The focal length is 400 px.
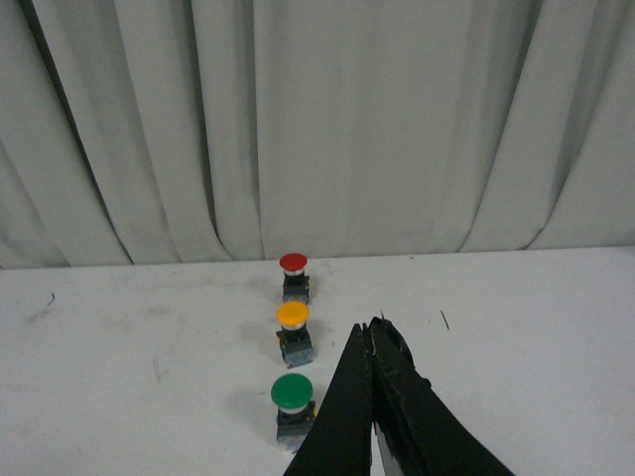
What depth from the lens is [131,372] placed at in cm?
47.9

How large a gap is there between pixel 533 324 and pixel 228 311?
1.375ft

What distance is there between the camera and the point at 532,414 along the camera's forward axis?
411 millimetres

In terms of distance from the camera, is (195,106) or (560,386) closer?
(560,386)

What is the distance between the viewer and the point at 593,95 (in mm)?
516

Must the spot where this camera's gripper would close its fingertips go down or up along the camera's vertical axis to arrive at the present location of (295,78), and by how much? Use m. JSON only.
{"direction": "up", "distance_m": 0.228}

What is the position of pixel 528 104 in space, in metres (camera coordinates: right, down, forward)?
(0.272, -0.179, 0.508)

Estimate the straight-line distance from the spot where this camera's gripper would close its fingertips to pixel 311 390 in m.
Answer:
0.279

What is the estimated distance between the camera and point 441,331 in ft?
1.708

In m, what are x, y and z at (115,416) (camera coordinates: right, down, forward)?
(-0.221, 0.190, 0.427)

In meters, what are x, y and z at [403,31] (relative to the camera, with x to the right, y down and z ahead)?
(0.100, -0.249, 0.461)

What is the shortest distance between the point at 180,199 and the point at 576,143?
0.576m

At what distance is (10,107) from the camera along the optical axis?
0.506m

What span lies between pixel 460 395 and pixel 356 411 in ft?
1.374

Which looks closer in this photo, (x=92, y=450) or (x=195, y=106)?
(x=92, y=450)

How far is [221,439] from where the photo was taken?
399 mm

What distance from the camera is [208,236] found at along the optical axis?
25.05 inches

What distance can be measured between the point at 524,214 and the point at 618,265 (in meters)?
0.182

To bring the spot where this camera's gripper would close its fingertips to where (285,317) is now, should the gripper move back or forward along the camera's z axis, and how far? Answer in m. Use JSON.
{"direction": "forward", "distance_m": 0.339}

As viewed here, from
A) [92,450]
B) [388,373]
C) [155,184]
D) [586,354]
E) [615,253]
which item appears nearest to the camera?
[388,373]

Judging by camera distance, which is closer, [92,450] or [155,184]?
[92,450]

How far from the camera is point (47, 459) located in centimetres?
38.8

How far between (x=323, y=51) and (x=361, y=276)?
1.086 ft

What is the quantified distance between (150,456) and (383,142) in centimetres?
46.1

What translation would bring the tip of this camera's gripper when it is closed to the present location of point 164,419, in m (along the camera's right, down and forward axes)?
(-0.173, 0.168, 0.321)

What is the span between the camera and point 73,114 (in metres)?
0.506

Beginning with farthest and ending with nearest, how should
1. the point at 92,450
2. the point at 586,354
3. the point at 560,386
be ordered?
the point at 586,354
the point at 560,386
the point at 92,450
